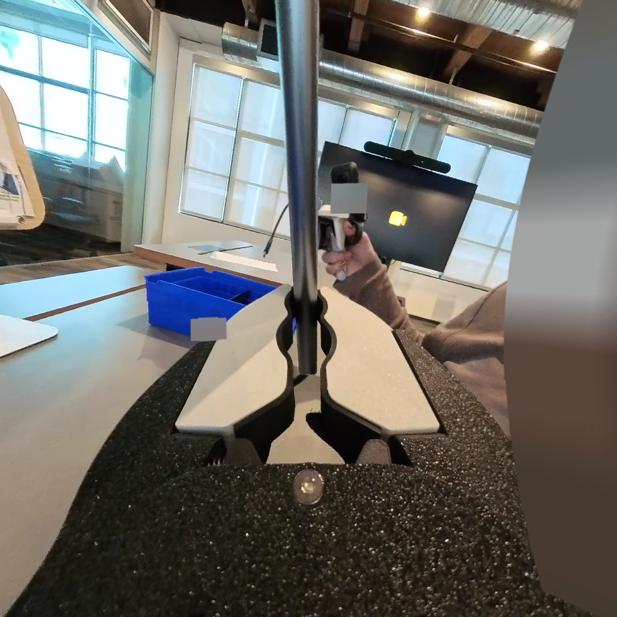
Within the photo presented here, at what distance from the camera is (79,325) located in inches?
18.36

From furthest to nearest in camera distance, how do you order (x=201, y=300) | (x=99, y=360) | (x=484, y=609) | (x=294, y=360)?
(x=294, y=360) > (x=201, y=300) > (x=99, y=360) > (x=484, y=609)

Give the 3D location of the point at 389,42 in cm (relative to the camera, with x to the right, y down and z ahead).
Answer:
(98.7, -324.9, 316.2)

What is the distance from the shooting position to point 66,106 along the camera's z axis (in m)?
3.491

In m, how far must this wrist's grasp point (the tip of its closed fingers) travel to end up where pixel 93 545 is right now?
0.117

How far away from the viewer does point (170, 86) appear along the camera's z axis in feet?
11.894

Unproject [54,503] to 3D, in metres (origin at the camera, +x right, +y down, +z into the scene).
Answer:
(-0.207, 0.159, 0.211)

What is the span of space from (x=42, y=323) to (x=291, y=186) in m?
0.581

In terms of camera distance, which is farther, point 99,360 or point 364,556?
point 99,360

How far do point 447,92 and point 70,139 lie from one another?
4932mm

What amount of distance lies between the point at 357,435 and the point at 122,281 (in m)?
0.865

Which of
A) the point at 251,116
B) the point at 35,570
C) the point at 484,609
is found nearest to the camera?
the point at 484,609

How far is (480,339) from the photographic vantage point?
13.72 inches

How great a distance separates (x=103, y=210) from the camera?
11.574 feet

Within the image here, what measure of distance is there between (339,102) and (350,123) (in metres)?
0.300

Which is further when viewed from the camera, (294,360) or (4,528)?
(294,360)

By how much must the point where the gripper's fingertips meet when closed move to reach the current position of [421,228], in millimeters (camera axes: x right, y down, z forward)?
(1246, -869, 2719)

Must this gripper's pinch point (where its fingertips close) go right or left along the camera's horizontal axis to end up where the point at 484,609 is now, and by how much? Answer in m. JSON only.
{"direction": "right", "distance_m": 0.025}

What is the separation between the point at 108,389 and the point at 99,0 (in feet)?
13.631

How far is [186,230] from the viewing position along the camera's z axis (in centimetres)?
423.0

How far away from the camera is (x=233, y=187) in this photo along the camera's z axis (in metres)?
4.129

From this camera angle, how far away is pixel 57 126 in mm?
3553

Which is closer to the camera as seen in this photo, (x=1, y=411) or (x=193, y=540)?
(x=193, y=540)

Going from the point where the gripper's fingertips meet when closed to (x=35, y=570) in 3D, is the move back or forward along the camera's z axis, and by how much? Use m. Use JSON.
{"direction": "forward", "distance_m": 0.030}

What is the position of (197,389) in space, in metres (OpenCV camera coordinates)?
(-0.031, 0.022, 0.072)

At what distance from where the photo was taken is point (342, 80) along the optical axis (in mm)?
3015

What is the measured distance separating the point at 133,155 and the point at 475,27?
13.899 ft
